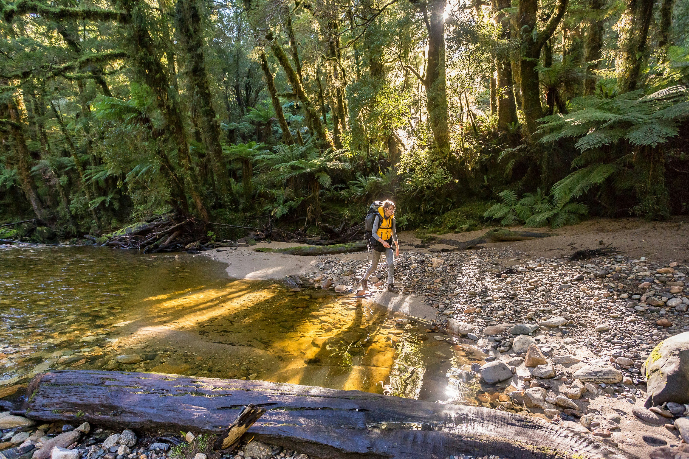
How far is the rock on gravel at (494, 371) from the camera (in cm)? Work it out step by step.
Edge pixels: (481, 378), (510, 367)
Real size ≈ 30.8 cm
Size in pixels = √((510 − 481)² + (378 − 367)²) = 31 px
Focal length ≈ 310 px
Distance = focal length × real size ÷ size in pixels = 310 × 30.8 ÷ 31 = 308.0 cm
